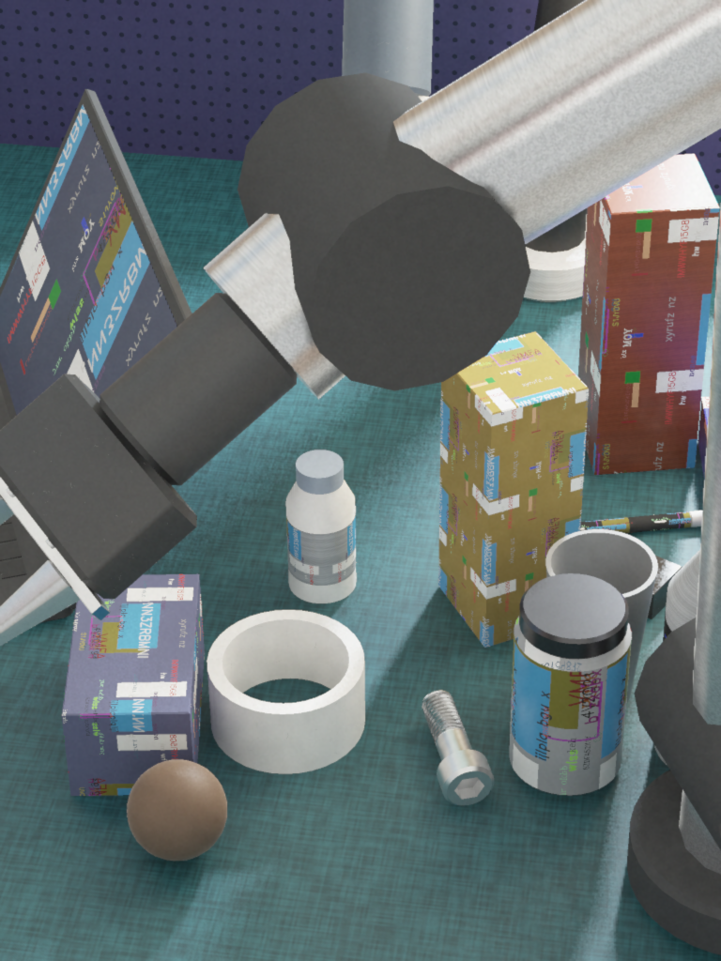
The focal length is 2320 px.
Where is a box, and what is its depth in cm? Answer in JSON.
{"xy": [134, 684], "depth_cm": 134.5}
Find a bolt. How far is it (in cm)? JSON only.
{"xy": [456, 753], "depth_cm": 134.7}
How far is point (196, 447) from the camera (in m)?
1.009
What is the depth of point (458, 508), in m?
1.446
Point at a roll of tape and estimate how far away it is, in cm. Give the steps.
Location: (290, 724)
Edge pixels: (209, 694), (364, 689)
Size in pixels = sqrt((364 - 209)^2 + (694 - 689)^2) = 155 px
Actual size ≈ 9.2 cm
Distance = focal length * actual size / size in pixels = 2320 * 9.2 / 155 = 137.7 cm
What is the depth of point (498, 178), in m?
0.978
